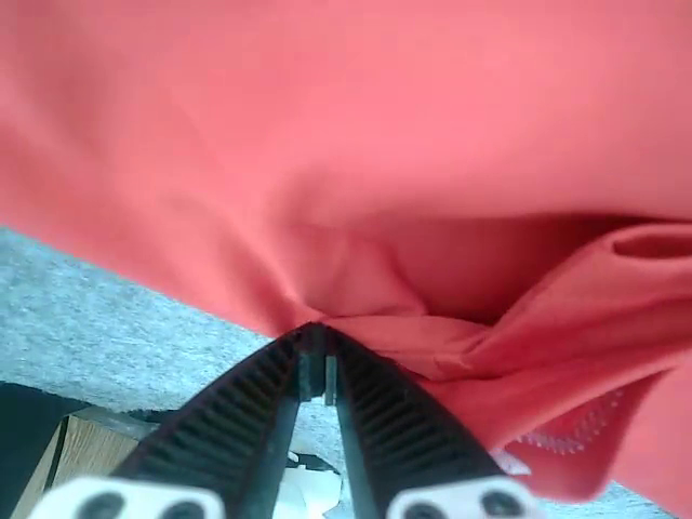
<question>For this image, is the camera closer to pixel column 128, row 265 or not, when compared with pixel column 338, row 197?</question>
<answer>Nope</answer>
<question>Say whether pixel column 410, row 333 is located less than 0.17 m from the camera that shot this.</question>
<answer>Yep</answer>
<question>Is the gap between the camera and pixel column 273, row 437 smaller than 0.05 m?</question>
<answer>Nope</answer>
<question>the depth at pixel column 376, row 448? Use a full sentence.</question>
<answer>As far as I can tell, pixel column 376, row 448 is 0.089 m from the camera.</answer>
